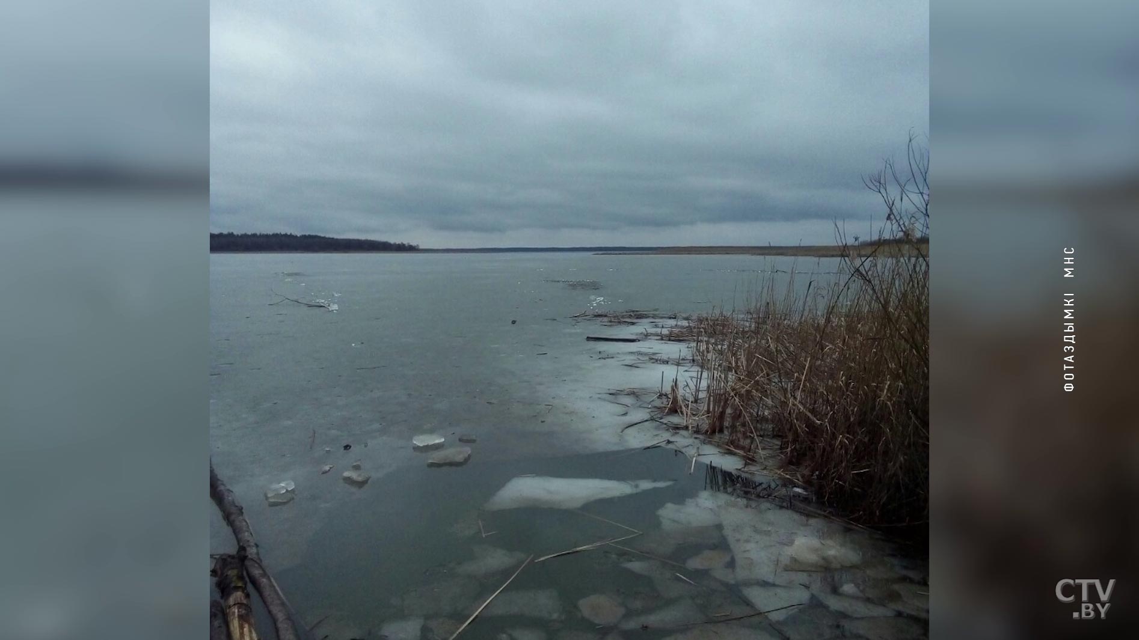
* **shallower of the fallen branch near (x=584, y=547) and the broken ice chunk near (x=563, y=492):** The fallen branch.
* **true distance the broken ice chunk near (x=563, y=492) to the fallen branch near (x=584, y=547):** 2.5ft.
